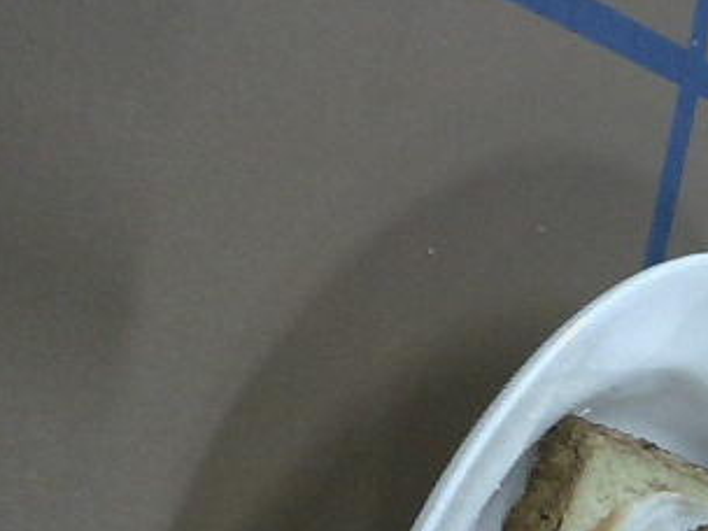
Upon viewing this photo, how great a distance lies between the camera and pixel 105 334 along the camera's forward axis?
7.12 inches

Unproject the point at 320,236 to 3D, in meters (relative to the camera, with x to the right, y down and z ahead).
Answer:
(-0.006, -0.006, 0.209)

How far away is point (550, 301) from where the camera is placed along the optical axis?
0.26 metres

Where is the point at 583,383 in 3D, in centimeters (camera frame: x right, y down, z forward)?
(5.0, 2.6, 23.6)

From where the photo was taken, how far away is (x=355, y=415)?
0.725ft

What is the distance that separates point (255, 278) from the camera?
19.9 cm

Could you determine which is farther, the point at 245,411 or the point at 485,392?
the point at 485,392

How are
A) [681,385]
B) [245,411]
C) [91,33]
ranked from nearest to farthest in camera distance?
[91,33] → [245,411] → [681,385]

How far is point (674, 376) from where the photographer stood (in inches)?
10.52

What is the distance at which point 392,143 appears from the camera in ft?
0.71

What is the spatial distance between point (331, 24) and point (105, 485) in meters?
0.09

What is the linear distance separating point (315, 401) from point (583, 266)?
0.09 m

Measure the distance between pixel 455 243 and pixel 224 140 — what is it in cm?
6.4

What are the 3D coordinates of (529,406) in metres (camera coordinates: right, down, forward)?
(0.034, 0.027, 0.211)

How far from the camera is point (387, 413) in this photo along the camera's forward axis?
0.23m

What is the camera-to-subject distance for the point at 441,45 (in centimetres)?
22.3

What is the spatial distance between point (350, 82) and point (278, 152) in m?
0.02

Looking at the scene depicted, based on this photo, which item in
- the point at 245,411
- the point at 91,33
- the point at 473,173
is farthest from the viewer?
the point at 473,173

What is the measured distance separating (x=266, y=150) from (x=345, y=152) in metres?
0.02

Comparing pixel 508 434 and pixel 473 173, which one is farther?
pixel 473 173

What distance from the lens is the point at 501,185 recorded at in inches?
9.54

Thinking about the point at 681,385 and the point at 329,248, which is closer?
the point at 329,248

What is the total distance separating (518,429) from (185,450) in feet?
0.21
